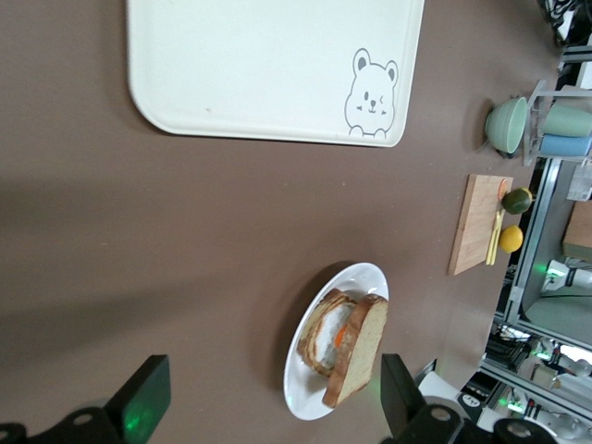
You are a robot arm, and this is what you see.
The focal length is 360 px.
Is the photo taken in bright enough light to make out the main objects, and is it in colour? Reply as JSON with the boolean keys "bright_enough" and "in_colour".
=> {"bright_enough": true, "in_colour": true}
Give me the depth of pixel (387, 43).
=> 45.2 centimetres
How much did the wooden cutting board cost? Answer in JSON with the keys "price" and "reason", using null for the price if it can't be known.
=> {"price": null, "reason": "The photo doesn't show what the board cost."}
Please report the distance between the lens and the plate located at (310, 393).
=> 50.0 centimetres
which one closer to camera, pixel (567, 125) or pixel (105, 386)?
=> Pixel (105, 386)
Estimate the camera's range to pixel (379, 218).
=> 54.9 centimetres
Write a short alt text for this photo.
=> A robot gripper's view of a brown tabletop with bread on a white oval plate, a white tray with a bear drawing, and a wooden board in the background.
